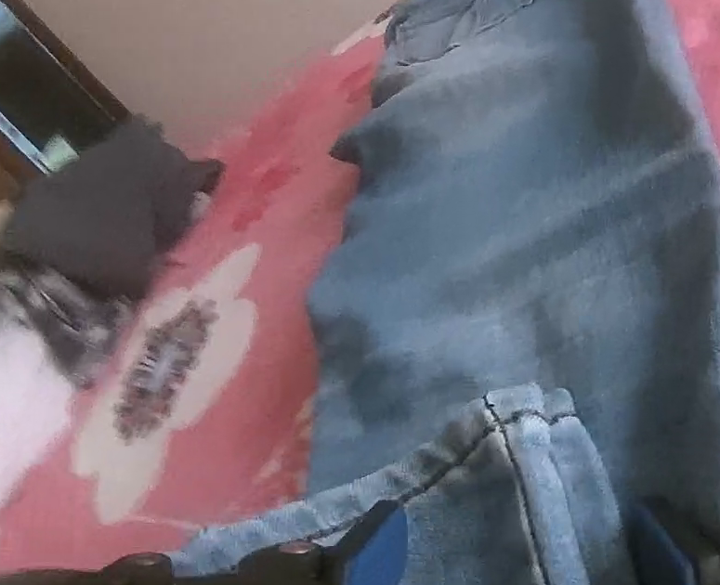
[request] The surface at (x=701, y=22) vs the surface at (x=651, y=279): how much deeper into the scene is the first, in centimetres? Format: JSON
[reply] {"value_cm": 12.2}
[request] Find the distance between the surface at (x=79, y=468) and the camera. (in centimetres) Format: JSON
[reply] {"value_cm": 52.8}
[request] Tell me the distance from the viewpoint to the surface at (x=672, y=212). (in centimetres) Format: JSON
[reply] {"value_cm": 18.1}
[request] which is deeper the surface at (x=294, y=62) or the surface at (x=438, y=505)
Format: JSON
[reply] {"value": "surface at (x=294, y=62)"}
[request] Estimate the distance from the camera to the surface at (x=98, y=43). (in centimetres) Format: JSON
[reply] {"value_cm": 199.7}
